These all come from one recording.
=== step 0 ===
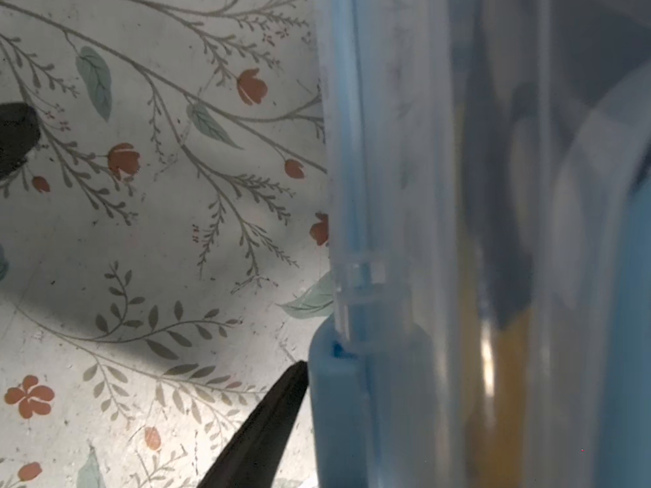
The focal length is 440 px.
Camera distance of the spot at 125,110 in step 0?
167 millimetres from the camera.
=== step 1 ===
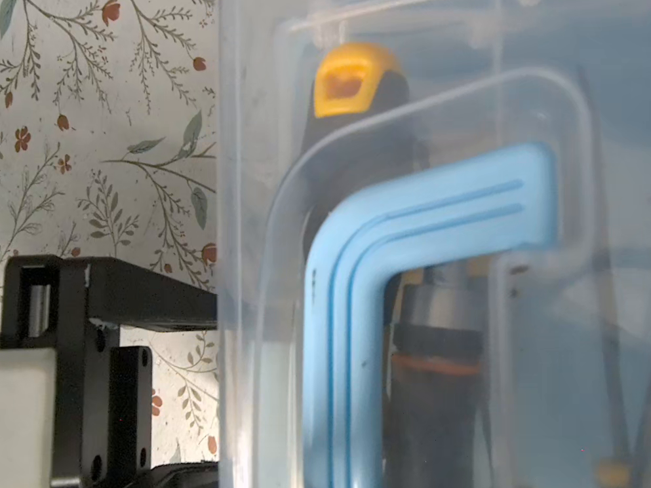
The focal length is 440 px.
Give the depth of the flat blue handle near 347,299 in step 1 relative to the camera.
Its depth is about 96 millimetres.
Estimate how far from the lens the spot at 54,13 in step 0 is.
I'd estimate 163 millimetres.
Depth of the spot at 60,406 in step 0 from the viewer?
175 millimetres from the camera.
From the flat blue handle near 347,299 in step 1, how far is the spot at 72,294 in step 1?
I'd say 102 millimetres.
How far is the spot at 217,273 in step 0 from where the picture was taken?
173 millimetres from the camera.
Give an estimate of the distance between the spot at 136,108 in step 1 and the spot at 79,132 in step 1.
About 49 millimetres, straight-line.
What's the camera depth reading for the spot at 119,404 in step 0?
Somewhere near 176 millimetres.
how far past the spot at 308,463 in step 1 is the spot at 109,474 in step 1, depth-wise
Approximately 75 millimetres.
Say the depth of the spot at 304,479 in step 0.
The depth is 182 millimetres.
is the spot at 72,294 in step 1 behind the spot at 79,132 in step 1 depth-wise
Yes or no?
no
